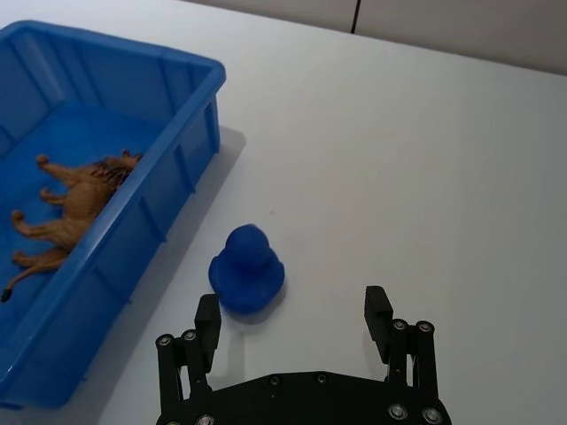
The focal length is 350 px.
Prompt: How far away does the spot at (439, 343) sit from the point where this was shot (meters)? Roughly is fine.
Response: 0.22m

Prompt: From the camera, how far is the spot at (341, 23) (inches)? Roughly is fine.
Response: 17in

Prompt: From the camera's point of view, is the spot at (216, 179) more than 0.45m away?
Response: no

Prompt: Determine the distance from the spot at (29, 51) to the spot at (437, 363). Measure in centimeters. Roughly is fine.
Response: 38cm

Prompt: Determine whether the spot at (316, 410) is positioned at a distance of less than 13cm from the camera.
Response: yes

